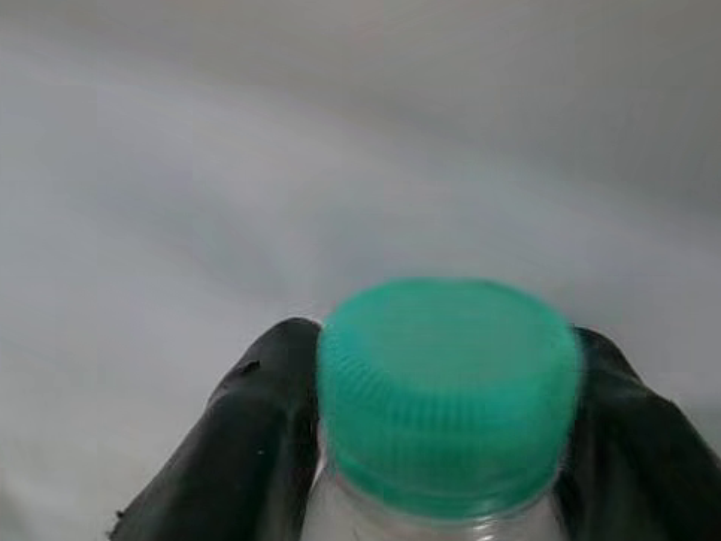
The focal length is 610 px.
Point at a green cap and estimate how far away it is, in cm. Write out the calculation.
Pixel: (448, 377)
Endpoints: (320, 398), (575, 398)
Size in pixels = 575 − 320 = 255 px
Physical size ≈ 3.0 cm
Distance = focal length × physical size / size in pixels = 610 × 3.0 / 255 = 7.2 cm
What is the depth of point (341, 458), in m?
0.073
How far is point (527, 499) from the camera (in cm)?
7.5
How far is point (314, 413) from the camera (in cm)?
7.2
